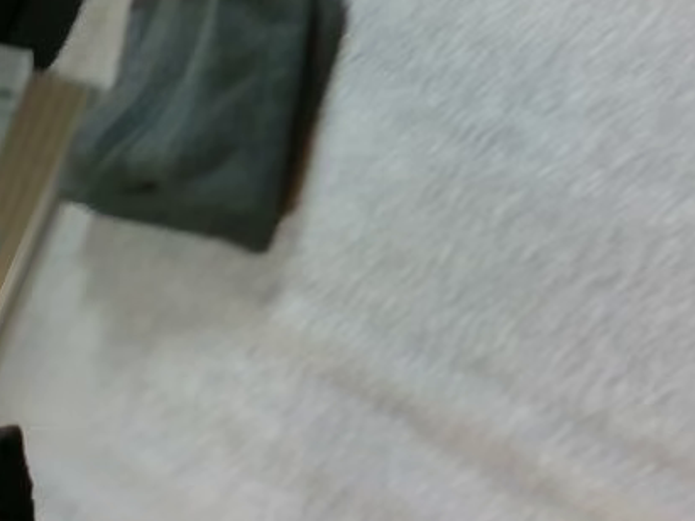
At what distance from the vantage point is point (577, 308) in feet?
1.346

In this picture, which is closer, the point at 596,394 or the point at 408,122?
the point at 596,394

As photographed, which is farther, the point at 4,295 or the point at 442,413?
the point at 4,295

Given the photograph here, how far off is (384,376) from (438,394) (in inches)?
1.20

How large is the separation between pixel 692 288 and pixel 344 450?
164 mm

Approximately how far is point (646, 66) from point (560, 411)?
14.9cm

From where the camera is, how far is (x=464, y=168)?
0.467 meters

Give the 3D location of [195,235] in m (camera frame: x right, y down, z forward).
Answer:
(-0.084, -0.014, 0.563)

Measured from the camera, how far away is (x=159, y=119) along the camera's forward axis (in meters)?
0.577

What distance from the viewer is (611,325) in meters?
0.399

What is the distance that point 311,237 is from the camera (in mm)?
509

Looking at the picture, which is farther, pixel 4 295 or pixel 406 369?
pixel 4 295

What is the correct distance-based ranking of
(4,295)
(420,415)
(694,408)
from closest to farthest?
(694,408), (420,415), (4,295)

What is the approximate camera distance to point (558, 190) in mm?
434

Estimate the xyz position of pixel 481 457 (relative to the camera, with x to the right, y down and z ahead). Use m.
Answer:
(0.053, 0.079, 0.414)

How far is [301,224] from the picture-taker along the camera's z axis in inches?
20.33

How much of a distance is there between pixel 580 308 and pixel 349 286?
11.8 cm

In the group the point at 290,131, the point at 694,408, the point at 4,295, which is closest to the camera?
the point at 694,408

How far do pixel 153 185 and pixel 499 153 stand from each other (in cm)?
20.1

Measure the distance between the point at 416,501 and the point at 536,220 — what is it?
12.7 centimetres

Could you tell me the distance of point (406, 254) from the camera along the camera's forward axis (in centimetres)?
47.0

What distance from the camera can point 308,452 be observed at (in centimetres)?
46.8

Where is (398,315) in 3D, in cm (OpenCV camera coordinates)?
(2.3, 2.5, 46.2)
